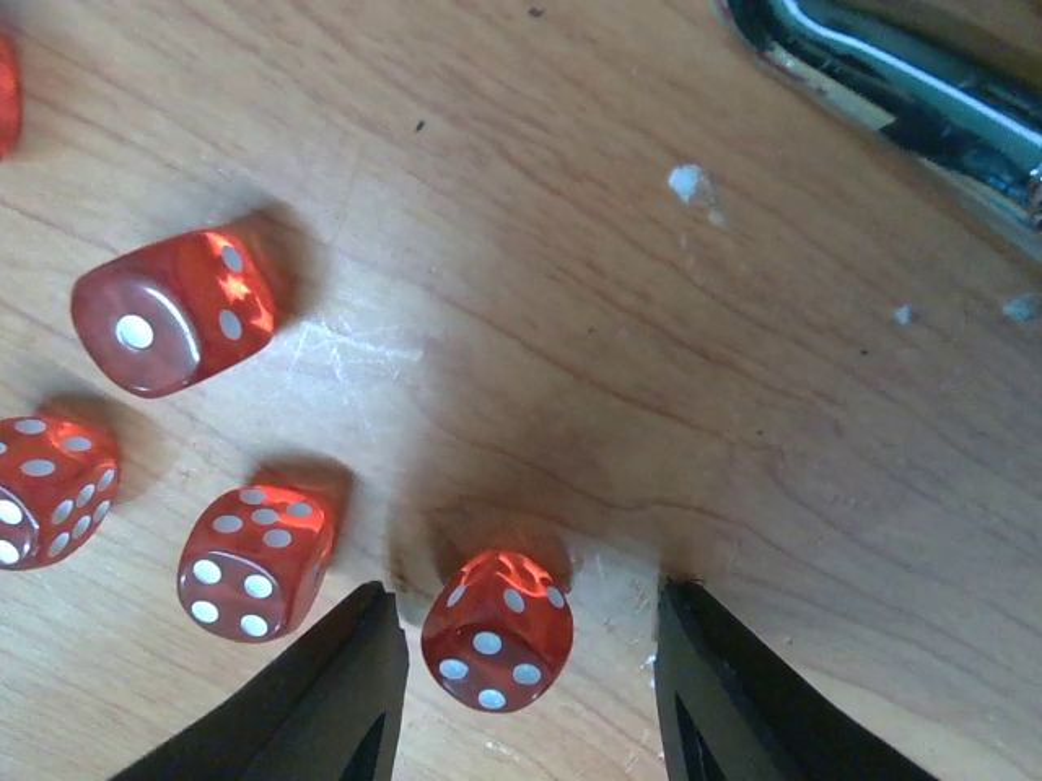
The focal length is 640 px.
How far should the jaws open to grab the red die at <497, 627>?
0.8 inches.

